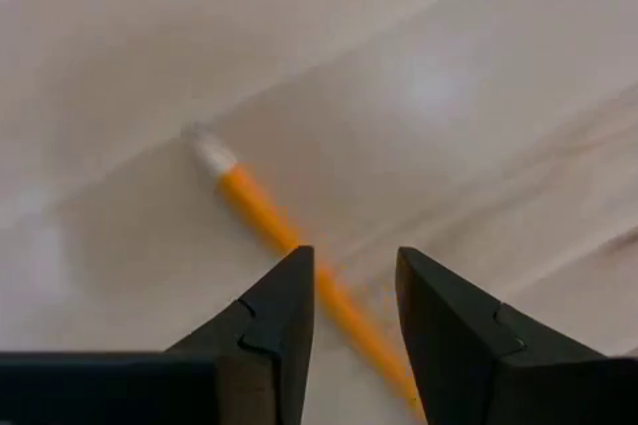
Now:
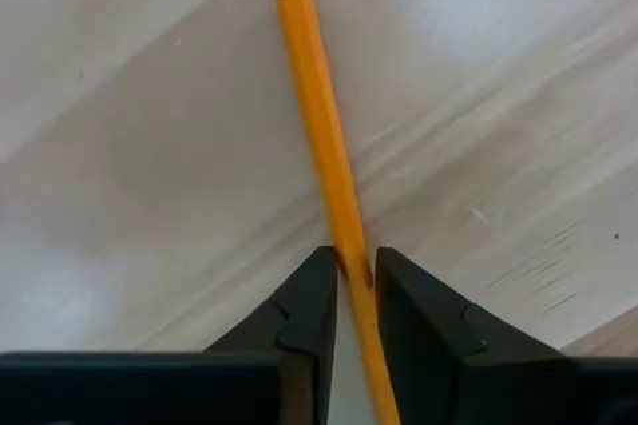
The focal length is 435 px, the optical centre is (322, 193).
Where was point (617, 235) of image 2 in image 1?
hidden
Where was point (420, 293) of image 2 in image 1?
on the gripper
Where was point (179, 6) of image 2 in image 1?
[182, 129]
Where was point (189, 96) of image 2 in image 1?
[177, 198]
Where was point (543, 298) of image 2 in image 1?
hidden
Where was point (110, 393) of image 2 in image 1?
on the gripper
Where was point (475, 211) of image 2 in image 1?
hidden
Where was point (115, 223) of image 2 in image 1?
[91, 294]
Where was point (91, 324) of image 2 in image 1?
hidden
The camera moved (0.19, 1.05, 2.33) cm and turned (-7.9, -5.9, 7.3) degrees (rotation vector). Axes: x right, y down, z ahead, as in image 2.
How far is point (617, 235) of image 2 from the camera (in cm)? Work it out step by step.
Same point in image 1: hidden, so can't triangulate
Depth by eye ≈ 11.8 cm
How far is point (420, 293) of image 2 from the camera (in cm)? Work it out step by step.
Same point in image 1: it moves with the camera, so can't triangulate
Depth by eye ≈ 7.9 cm
